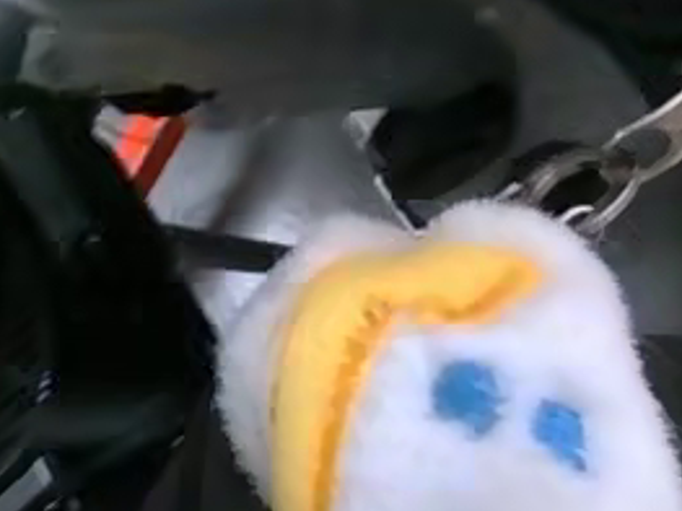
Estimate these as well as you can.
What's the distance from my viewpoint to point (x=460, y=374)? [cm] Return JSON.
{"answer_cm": 6.4}
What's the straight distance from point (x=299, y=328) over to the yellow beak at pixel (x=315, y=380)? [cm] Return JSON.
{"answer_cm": 0.5}
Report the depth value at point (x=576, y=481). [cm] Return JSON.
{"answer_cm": 6.2}
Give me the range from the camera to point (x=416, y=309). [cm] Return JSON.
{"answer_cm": 6.8}
